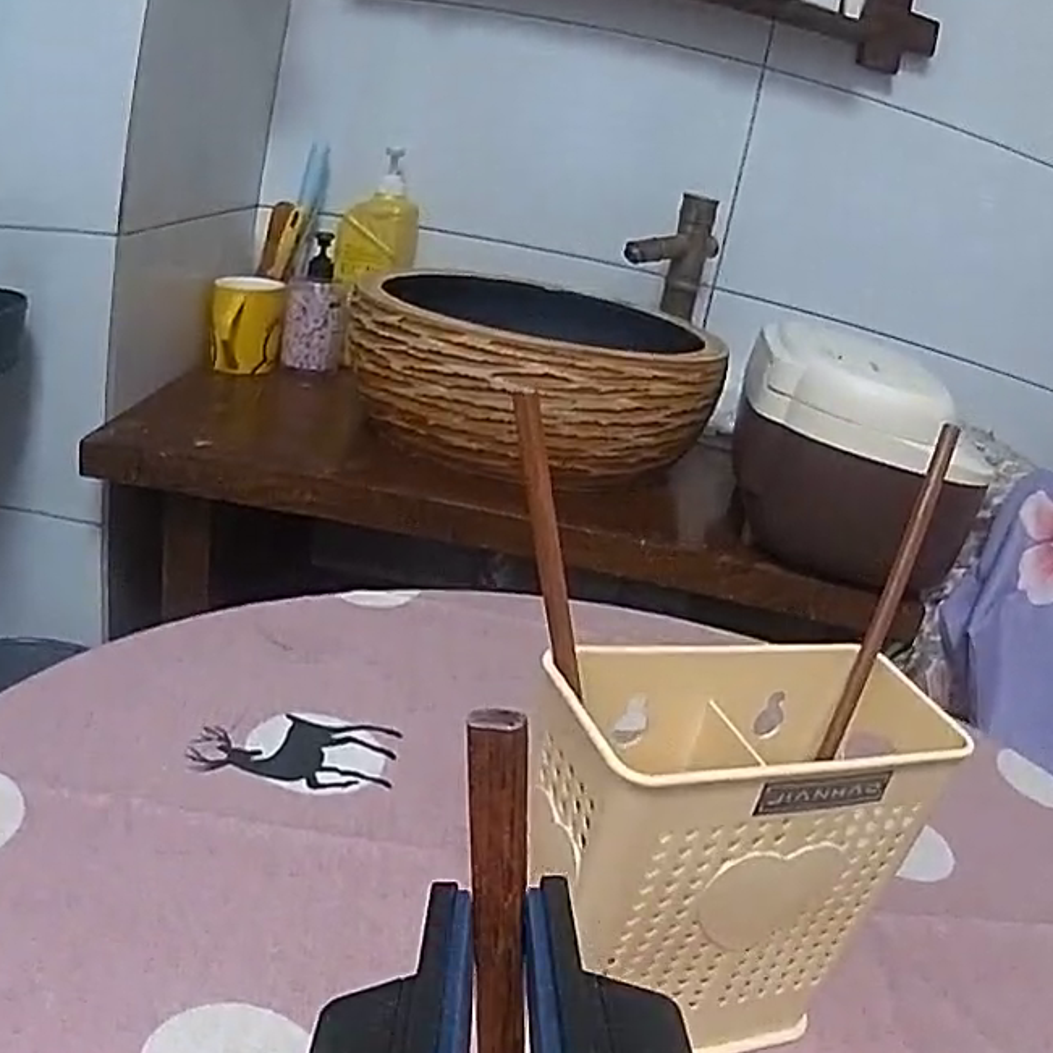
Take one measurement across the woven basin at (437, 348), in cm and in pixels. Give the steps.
Real size ≈ 34.7 cm
Edges: (348, 343), (708, 418)
Size in pixels = sqrt((708 - 348)^2 + (418 - 343)^2) = 368 px
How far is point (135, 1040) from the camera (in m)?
0.331
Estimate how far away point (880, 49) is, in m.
0.968
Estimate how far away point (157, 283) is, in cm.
93.7
